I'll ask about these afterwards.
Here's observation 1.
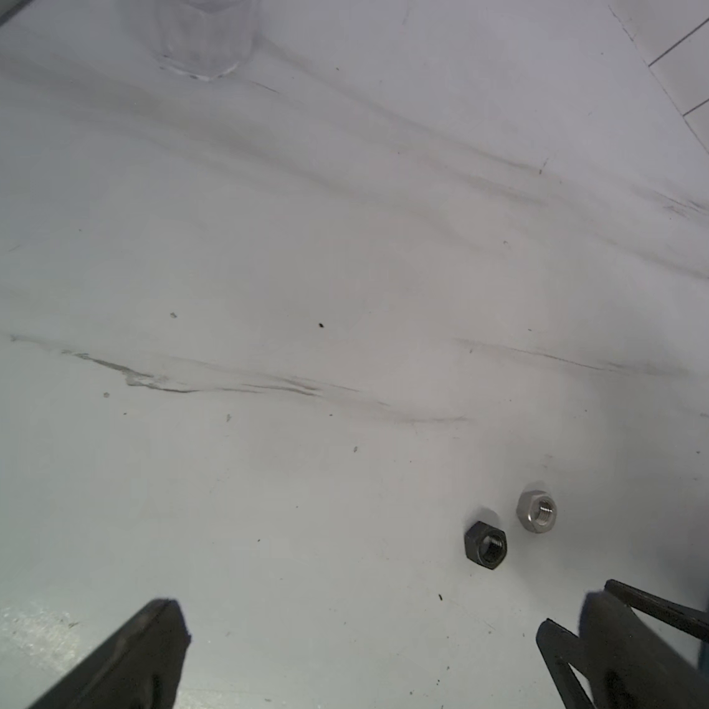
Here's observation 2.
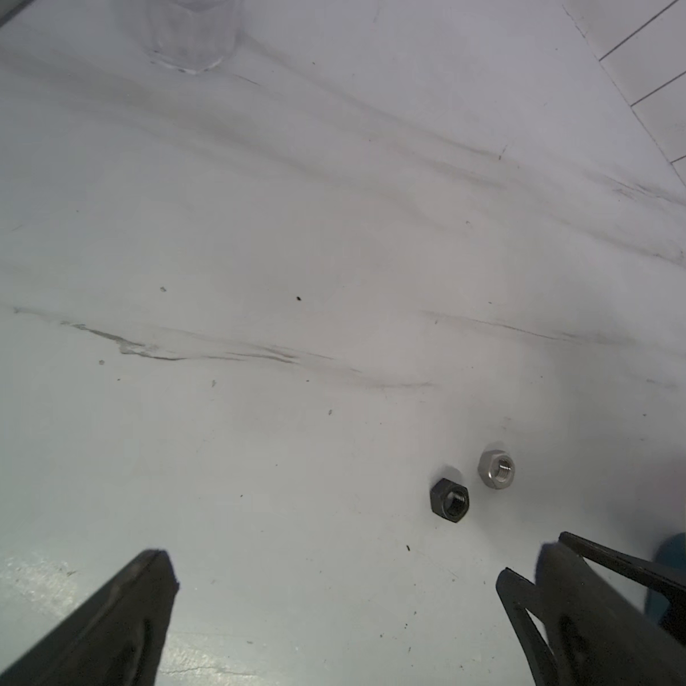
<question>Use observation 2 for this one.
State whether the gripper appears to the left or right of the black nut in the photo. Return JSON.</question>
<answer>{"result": "left"}</answer>
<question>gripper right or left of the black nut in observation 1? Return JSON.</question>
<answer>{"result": "left"}</answer>
